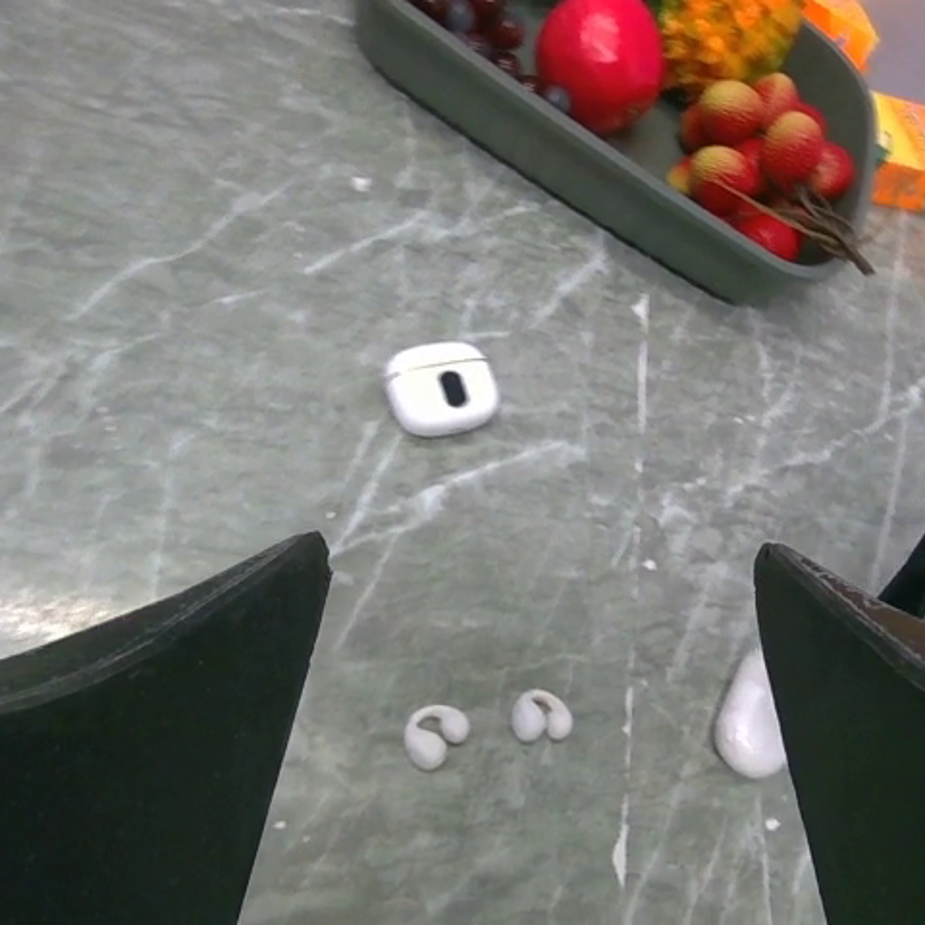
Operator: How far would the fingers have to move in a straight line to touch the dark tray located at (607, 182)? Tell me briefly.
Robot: Roughly 337mm.
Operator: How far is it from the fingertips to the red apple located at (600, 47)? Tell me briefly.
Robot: Around 387mm, I'd say.
